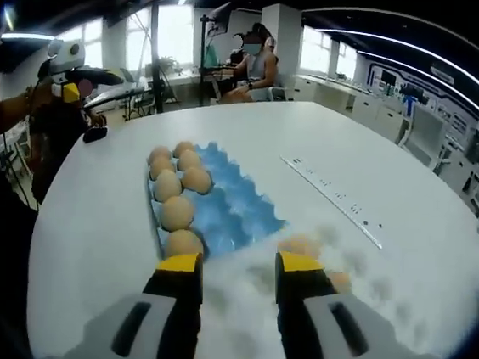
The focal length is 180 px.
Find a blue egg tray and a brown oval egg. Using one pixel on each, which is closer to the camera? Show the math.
Blue egg tray: pixel (233, 217), depth ≈ 20.7 cm
Brown oval egg: pixel (196, 179), depth ≈ 23.6 cm
Depths: 20.7 < 23.6
Answer: blue egg tray
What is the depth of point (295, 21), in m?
3.022
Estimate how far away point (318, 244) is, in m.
0.179
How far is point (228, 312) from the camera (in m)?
0.120
